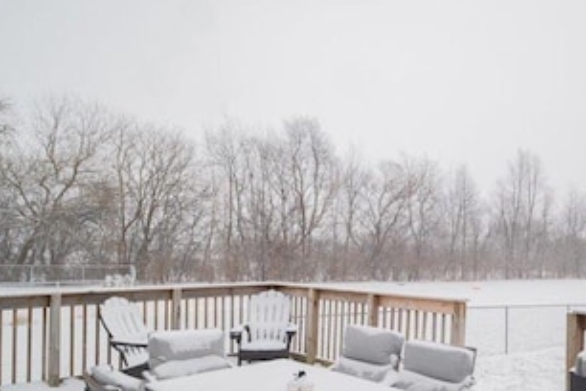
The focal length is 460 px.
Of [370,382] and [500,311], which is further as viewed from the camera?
[500,311]

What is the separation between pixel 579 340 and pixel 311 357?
3139 millimetres

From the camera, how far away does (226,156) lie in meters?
16.7

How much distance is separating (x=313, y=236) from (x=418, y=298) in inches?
449

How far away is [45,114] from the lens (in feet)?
53.4

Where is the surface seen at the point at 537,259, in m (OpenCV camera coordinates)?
(10.48, 2.73, 17.64)

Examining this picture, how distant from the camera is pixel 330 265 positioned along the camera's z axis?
15239 mm

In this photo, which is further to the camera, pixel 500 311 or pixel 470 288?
pixel 470 288

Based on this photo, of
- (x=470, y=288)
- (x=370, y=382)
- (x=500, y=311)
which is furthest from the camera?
(x=470, y=288)

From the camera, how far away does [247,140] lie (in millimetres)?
16702

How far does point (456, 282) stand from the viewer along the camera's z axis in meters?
16.9

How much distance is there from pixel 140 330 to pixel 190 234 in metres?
10.9

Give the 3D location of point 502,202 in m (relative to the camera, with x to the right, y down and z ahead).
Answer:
(9.24, 0.28, 18.64)

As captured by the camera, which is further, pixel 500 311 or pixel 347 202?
pixel 347 202

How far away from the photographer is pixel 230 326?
6.03 meters

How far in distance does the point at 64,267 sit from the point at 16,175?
114 inches

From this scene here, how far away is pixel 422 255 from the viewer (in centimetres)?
1641

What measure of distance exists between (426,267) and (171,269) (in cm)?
872

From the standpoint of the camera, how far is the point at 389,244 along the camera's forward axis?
627 inches

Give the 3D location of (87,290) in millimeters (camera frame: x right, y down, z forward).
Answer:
(-2003, 1020, 5248)

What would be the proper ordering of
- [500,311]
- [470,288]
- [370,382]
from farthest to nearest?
[470,288] > [500,311] > [370,382]

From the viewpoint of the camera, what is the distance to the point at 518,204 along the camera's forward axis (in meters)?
18.5

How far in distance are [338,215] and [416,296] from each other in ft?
38.4
